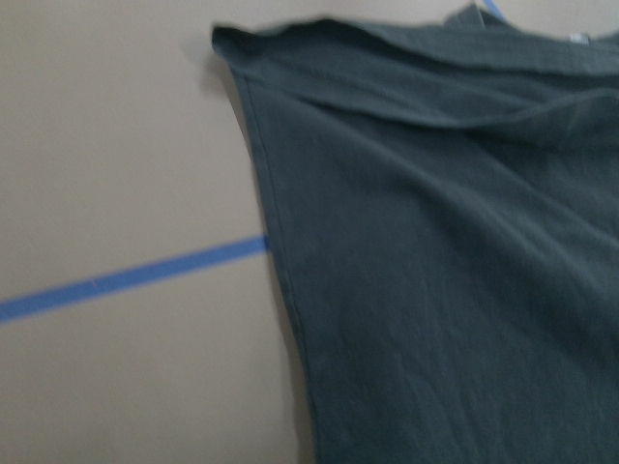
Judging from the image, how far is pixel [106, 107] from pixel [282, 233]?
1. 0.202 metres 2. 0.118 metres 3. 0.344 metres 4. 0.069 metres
2.
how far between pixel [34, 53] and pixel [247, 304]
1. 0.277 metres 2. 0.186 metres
2.
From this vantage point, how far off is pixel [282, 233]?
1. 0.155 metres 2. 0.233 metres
2.
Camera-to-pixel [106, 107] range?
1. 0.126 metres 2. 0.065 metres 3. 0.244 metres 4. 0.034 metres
3.
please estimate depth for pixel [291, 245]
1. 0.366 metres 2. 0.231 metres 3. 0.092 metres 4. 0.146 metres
2.
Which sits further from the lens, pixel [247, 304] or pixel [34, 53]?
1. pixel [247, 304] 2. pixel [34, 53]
2.
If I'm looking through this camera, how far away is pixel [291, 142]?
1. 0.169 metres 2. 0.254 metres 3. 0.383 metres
2.
